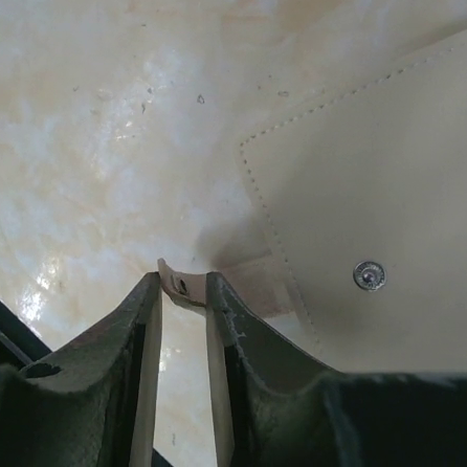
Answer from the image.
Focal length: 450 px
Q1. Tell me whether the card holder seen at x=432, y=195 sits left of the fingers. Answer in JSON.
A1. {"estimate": false}

